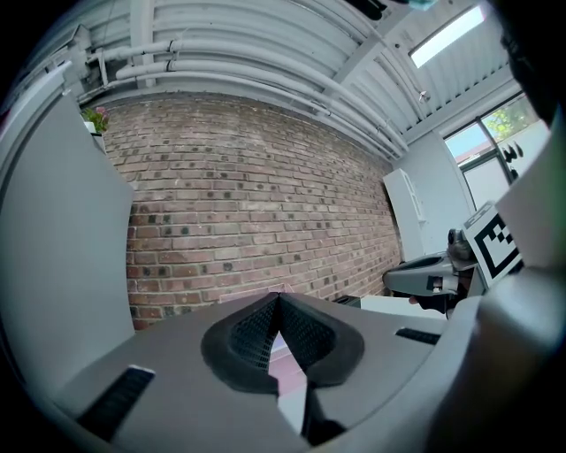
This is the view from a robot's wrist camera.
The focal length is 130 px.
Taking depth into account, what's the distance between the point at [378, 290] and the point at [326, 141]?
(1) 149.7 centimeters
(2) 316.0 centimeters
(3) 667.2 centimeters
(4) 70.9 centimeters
1
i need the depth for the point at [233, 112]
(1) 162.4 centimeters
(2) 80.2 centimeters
2
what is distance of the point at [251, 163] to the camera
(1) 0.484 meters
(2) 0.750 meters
2
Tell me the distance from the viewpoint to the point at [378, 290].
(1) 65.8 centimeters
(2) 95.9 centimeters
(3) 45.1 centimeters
2
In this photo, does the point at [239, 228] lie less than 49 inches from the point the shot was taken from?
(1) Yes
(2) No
1
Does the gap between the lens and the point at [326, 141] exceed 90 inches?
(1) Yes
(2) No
2
